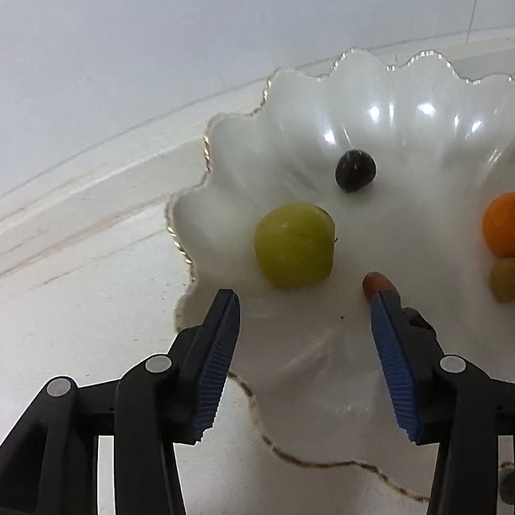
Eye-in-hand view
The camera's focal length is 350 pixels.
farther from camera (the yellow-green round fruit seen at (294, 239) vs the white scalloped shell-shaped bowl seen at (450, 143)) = The white scalloped shell-shaped bowl.
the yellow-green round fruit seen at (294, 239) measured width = 4 centimetres.
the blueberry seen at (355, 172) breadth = 3 centimetres.
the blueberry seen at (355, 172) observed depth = 24 centimetres.
